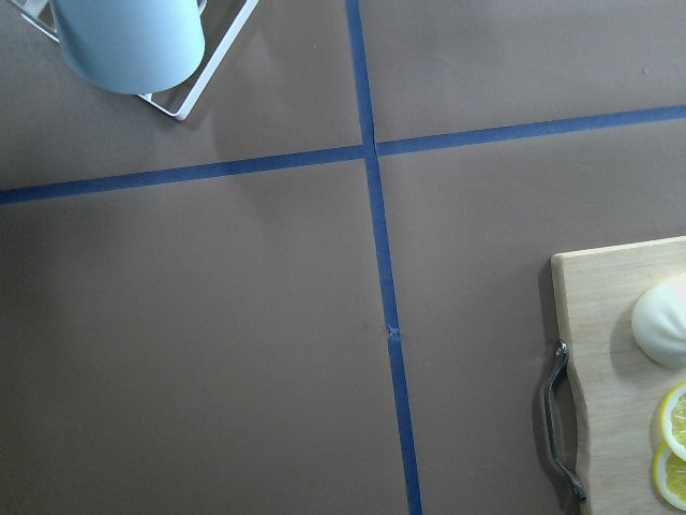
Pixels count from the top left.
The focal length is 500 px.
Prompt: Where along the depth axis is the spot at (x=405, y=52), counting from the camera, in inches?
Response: Looks like 14.0 inches.

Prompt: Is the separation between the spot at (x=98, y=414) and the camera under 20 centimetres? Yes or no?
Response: No

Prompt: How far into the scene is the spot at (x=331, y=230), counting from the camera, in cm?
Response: That's 35.7 centimetres.

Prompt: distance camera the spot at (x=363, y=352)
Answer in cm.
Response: Close to 35.9 centimetres.

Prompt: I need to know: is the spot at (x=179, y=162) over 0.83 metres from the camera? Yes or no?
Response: No

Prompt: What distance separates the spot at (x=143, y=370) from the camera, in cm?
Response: I'd estimate 35.7 centimetres.

